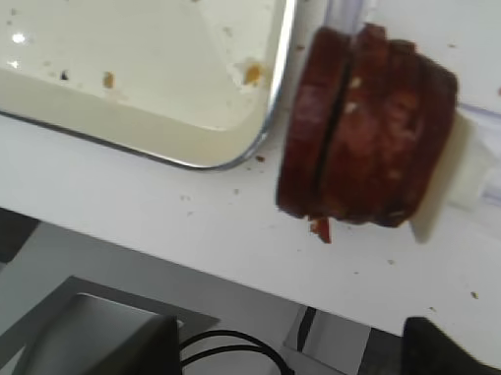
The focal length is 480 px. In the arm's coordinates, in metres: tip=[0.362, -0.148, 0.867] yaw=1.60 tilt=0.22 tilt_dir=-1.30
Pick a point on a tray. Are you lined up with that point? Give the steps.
Tray: pixel (169, 81)
Where the gripper would land: (330, 232)
Error right in the picture ≈ -0.073 m
Error up in the picture ≈ 0.048 m
Picture right, in the arm's axes = (cos(yaw), sin(yaw)) = (cos(1.60), sin(1.60)) = (-0.029, 1.000)
Picture up, in the arm's axes = (-sin(yaw), cos(yaw)) = (-1.000, -0.029)
Move = error right · picture right + error up · picture up = -0.073 · (-0.029, 1.000) + 0.048 · (-1.000, -0.029) = (-0.046, -0.074) m
New position = tip + move = (0.362, -0.148) + (-0.046, -0.074) = (0.316, -0.222) m
Length of the move = √((-0.046)² + (-0.074)²) = 0.087 m
Lined up (within 0.02 m)? 0.087 ≥ 0.02, so no
